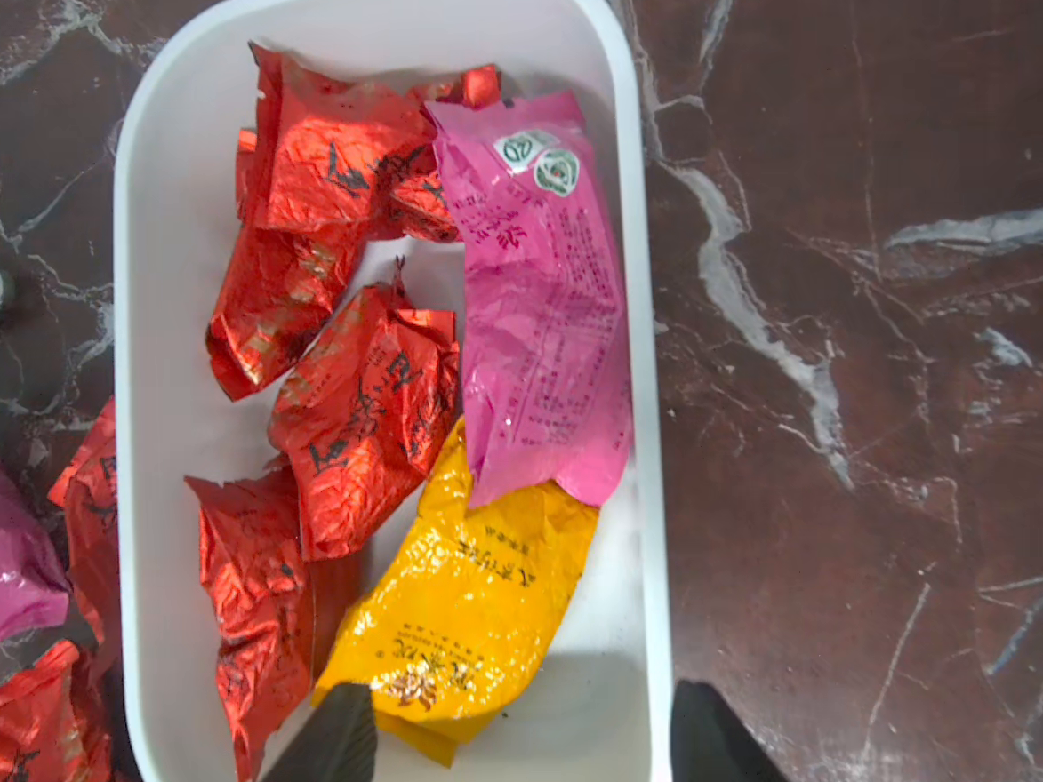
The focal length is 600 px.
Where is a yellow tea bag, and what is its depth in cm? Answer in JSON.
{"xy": [446, 636], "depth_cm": 19.2}
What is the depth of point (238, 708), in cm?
18.8
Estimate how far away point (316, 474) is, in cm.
19.5
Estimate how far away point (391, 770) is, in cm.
20.5
